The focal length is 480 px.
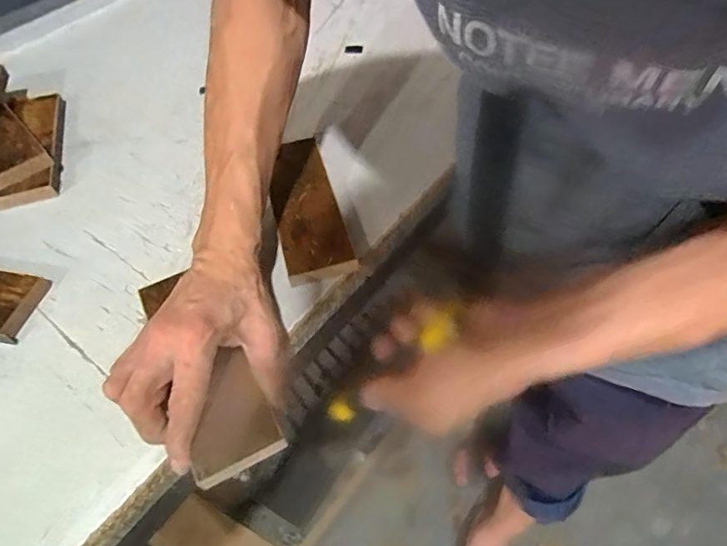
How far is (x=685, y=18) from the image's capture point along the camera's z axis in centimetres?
16.8

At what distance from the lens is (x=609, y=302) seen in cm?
26.7

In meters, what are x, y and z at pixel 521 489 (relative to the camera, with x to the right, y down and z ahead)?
(0.232, 0.319, 0.691)

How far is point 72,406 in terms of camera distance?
0.353m

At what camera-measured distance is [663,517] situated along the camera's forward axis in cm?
97.3

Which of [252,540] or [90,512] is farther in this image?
[252,540]

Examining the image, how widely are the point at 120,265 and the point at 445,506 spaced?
894 mm

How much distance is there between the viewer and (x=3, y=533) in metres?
0.303

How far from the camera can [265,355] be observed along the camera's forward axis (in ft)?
1.100

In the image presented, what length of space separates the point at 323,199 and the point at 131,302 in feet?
0.617

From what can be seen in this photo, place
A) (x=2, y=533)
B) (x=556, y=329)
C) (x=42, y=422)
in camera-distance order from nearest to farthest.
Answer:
(x=556, y=329)
(x=2, y=533)
(x=42, y=422)

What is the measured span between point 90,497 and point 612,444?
0.496m

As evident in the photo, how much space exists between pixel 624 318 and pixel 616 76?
0.126m

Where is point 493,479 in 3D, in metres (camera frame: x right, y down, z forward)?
(0.278, 0.441, 1.005)

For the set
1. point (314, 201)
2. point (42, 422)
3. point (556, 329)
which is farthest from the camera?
point (314, 201)

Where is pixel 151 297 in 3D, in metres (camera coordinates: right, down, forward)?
(-0.171, 0.021, 0.392)

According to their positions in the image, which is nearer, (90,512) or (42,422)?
(90,512)

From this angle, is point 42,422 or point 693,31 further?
point 42,422

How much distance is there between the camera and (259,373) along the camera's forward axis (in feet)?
1.088

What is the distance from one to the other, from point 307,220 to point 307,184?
47 mm

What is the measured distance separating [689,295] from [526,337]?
84mm

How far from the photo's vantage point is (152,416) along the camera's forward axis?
30.0 centimetres

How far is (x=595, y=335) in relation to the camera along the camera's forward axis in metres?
0.261
